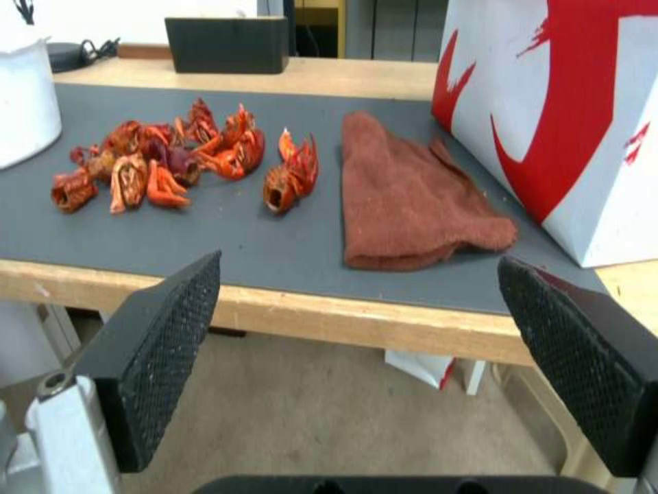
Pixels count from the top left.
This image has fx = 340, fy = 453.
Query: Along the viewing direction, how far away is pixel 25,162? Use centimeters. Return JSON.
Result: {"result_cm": 39.2}
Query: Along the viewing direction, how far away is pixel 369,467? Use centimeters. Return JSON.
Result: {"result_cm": 88.1}
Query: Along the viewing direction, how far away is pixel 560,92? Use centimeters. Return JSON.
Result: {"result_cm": 26.1}
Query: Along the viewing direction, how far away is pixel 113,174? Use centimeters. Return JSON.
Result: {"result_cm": 31.3}
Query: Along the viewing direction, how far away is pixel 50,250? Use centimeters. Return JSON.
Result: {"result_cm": 26.9}
